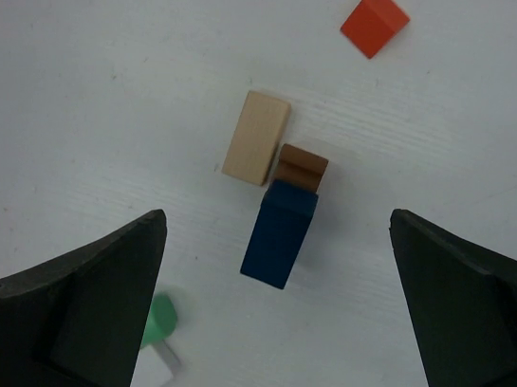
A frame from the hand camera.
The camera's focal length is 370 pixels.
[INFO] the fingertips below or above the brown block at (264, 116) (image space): below
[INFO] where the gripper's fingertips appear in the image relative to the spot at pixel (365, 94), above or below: below
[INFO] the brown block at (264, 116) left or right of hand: left
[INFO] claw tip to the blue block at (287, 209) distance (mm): 59
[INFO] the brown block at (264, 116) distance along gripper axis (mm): 98
